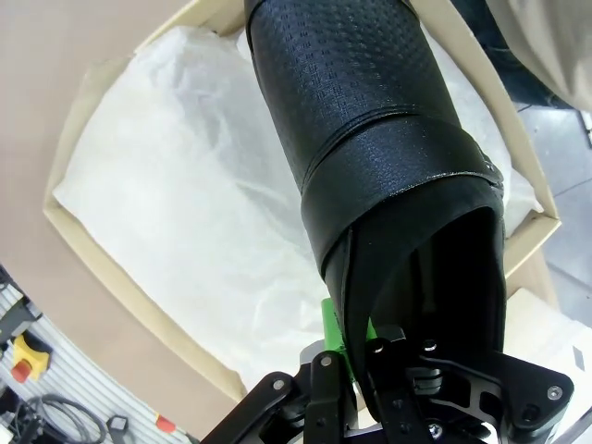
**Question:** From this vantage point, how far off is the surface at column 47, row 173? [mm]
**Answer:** 305mm.

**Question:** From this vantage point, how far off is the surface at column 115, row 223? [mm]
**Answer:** 307mm.

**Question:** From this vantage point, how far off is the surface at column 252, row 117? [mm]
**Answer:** 243mm.

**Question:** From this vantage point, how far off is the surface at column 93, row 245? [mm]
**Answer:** 320mm.

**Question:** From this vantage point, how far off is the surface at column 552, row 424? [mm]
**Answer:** 63mm.

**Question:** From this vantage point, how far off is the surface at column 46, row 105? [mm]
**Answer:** 281mm.

